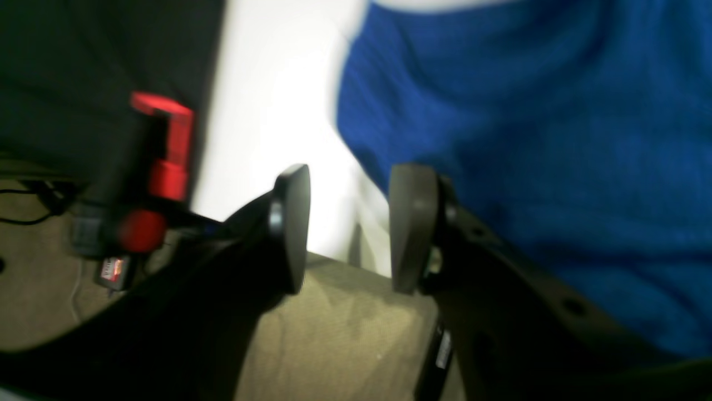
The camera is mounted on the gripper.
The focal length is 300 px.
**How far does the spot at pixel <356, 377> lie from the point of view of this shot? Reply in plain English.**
Relative to the camera, the spot at pixel <356, 377> sits at a depth of 926 mm.

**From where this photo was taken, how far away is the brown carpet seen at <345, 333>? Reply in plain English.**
Along the camera's viewing axis, the brown carpet seen at <345, 333> is 929 mm out.

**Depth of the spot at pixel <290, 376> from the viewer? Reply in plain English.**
The distance between the lens and the spot at pixel <290, 376> is 949 mm.

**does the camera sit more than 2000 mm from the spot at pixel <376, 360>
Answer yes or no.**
no

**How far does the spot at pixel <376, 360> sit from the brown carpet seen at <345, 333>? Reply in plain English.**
Measured point to point, the brown carpet seen at <345, 333> and the spot at pixel <376, 360> are 122 mm apart.

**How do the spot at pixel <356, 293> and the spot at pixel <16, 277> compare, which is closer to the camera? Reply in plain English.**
Of the spot at pixel <356, 293> and the spot at pixel <16, 277>, nearest the camera position is the spot at pixel <356, 293>.

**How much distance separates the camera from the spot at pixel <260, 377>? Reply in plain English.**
From where the picture was taken, the spot at pixel <260, 377> is about 960 mm away.

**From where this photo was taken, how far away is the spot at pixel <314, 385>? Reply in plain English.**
The distance between the lens and the spot at pixel <314, 385> is 941 mm.

